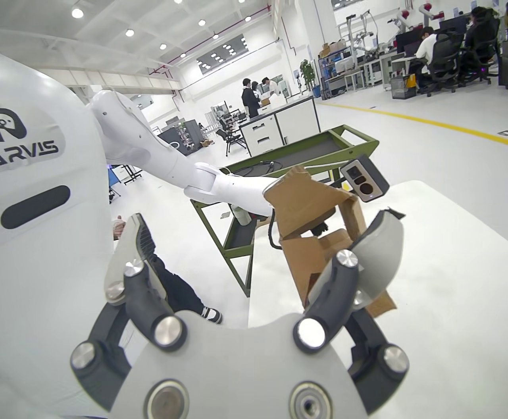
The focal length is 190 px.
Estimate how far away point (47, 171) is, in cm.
17.6
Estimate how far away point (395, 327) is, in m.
0.32
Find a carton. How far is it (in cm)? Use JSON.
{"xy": [302, 202], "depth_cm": 16.3}
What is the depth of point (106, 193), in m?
0.28
